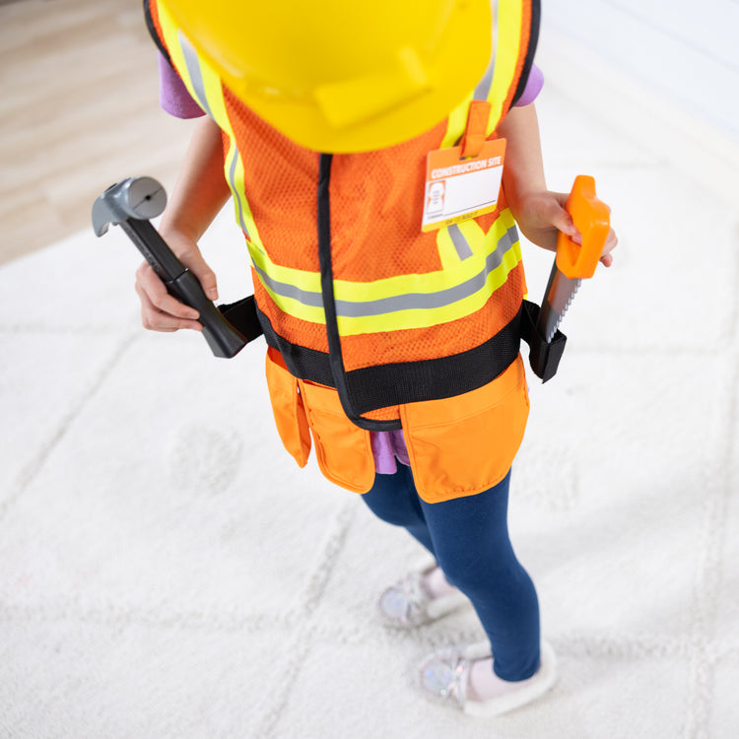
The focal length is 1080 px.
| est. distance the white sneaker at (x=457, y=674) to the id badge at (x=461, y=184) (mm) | 772 |
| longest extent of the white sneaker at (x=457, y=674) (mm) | 184 |
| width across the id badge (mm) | 74 |
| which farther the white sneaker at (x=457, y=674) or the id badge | white sneaker |
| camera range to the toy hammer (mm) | 1057 |
